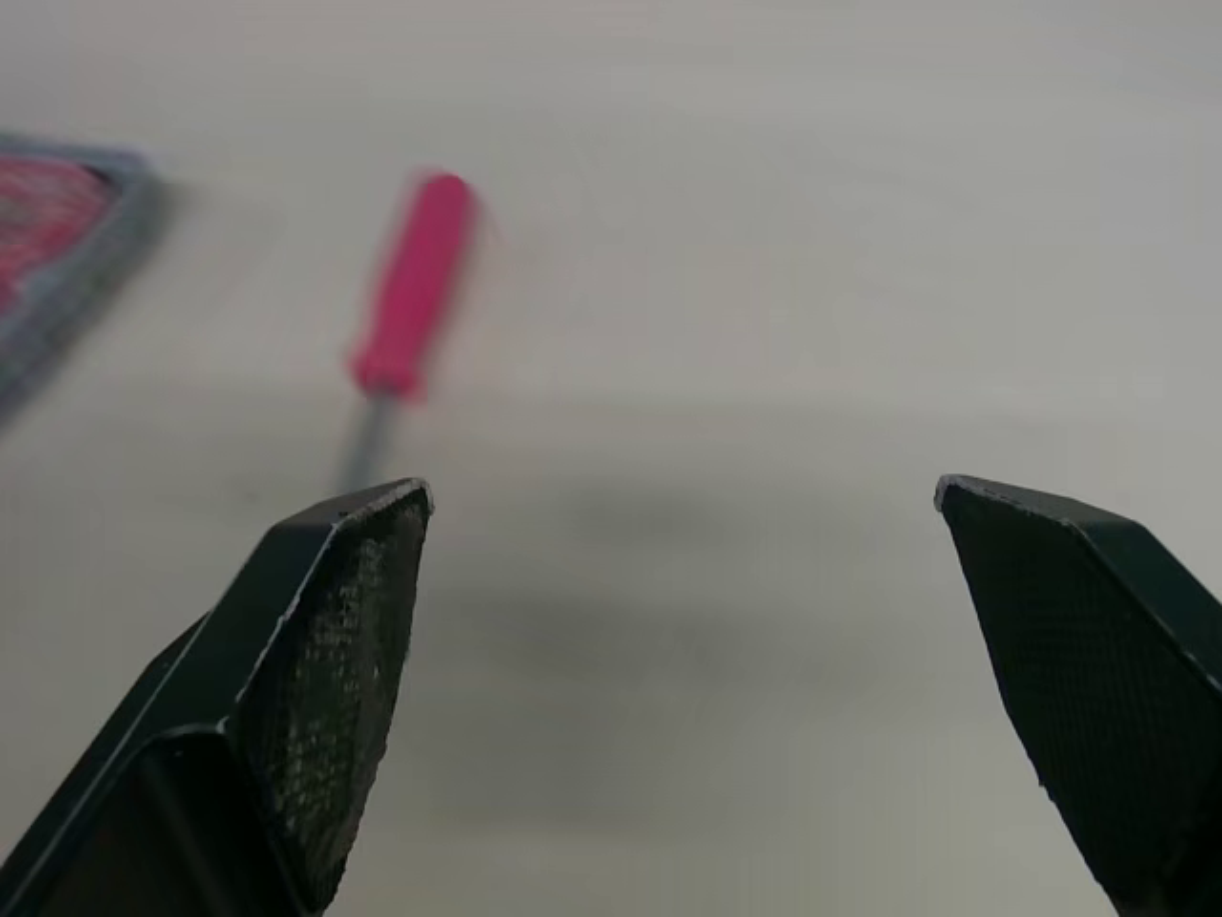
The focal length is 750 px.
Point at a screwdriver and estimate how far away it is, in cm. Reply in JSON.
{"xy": [398, 319], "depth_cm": 20.9}
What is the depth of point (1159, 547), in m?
0.069
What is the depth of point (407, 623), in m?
0.090
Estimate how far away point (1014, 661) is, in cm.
8.3
